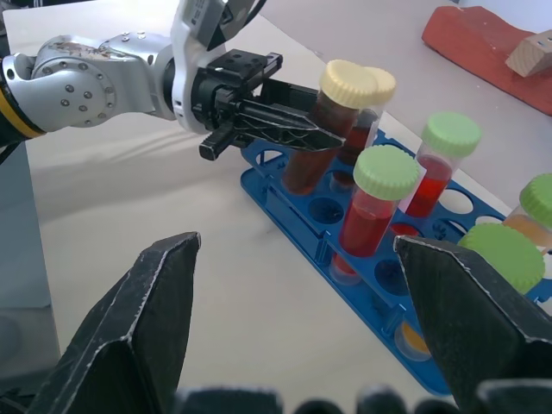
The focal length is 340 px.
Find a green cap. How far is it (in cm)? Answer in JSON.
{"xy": [385, 172], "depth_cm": 18.3}
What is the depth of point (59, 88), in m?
0.232
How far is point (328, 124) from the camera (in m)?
0.222
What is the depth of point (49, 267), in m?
0.258
